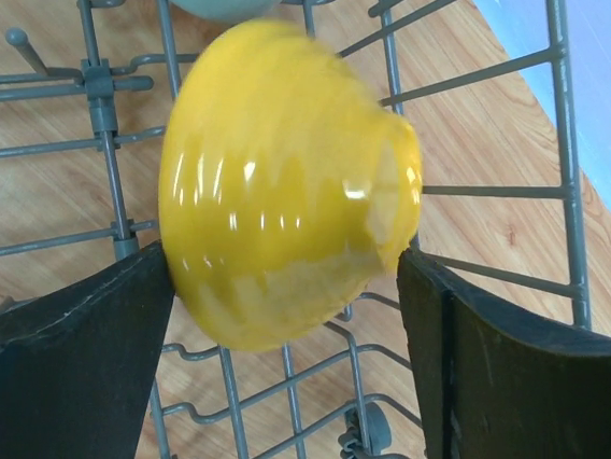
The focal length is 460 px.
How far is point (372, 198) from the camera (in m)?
0.13
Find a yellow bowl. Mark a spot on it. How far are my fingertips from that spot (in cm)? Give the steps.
Where the fingertips would meet: at (284, 253), depth ≈ 14.9 cm
Yellow bowl: at (289, 176), depth ≈ 13.0 cm
Ahead = object depth - fingertip depth = 13.0 - 14.9 = -1.9 cm
Right of the fingertips ≈ 0.2 cm
Down from the fingertips ≈ -2.4 cm
Total distance = √(ahead² + right² + down²) = √((-1.9)² + 0.2² + (-2.4)²) = 3.1 cm
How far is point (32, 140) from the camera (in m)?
0.22
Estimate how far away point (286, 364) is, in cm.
27.1
